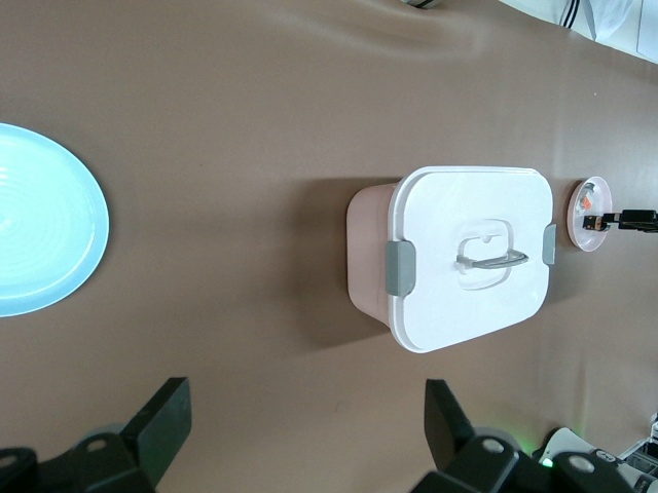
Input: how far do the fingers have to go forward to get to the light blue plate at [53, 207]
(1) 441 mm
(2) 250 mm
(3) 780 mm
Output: 2
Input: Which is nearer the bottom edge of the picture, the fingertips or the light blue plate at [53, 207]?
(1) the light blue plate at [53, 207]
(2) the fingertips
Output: 2
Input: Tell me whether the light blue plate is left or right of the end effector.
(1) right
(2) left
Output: 2
